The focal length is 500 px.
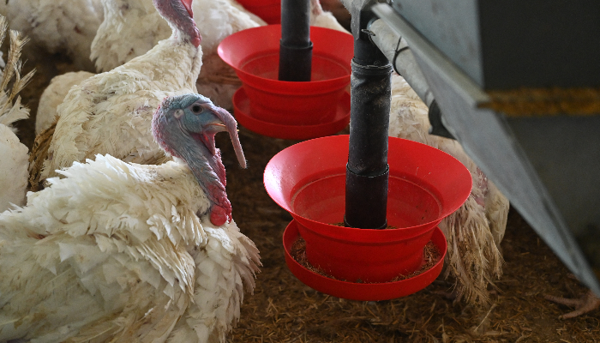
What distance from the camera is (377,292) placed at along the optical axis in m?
1.42

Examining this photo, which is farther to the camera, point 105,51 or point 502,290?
point 105,51

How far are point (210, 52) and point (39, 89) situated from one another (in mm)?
1681

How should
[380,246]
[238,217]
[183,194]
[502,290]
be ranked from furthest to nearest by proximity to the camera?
[238,217] > [502,290] > [183,194] > [380,246]

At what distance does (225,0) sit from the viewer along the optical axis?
128 inches

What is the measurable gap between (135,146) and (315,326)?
3.74 feet

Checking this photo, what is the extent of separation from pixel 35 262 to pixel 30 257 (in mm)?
32

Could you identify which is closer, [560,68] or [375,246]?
[560,68]

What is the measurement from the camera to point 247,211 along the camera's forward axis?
10.0ft

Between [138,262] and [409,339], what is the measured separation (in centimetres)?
130

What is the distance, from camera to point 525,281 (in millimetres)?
2545

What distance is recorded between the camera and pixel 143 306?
1527mm

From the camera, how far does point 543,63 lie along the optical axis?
21.8 inches

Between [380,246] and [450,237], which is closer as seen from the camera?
[380,246]

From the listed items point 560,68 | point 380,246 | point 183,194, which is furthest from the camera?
point 183,194

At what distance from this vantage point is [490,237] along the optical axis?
2078 millimetres

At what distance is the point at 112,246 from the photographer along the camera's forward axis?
1502mm

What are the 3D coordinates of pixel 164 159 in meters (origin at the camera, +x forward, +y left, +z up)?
(2.26, 0.61, 0.05)

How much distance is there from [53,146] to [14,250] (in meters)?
0.82

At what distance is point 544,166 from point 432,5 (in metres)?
0.25

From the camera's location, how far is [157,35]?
9.89ft

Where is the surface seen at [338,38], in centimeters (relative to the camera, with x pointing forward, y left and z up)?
(248, -19, 66)

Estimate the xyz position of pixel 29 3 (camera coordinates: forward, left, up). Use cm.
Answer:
(326, 175, 109)
